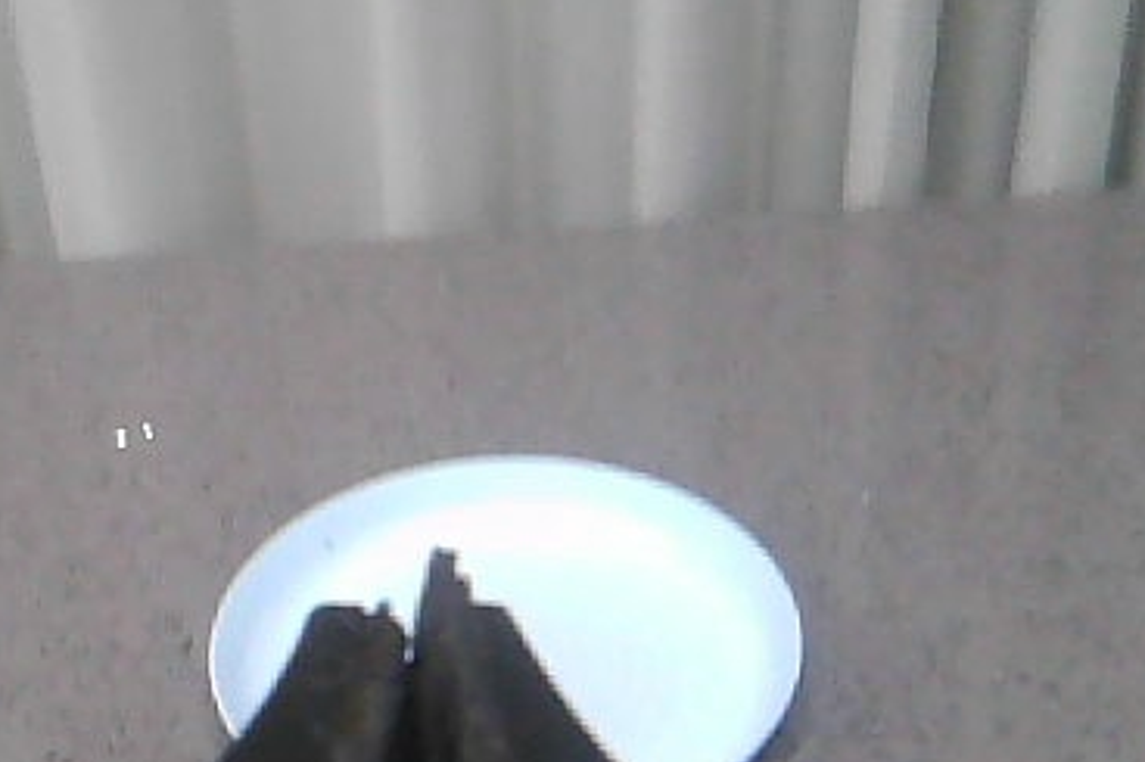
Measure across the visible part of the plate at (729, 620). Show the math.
Real size ≈ 18.7 cm
Edges: (245, 566), (801, 672)
Size in pixels = √((801 − 245)² + (672 − 566)²) = 566 px
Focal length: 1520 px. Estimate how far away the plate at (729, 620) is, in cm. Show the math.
Depth = focal length × real size ÷ size in pixels = 1520 × 18.7 ÷ 566 = 50.2 cm
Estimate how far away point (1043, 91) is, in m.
0.763
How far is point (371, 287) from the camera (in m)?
0.742
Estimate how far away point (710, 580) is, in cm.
51.5
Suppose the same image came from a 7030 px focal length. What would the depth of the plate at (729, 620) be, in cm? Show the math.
Depth = focal length × real size ÷ size in pixels = 7030 × 18.7 ÷ 566 = 232.3 cm
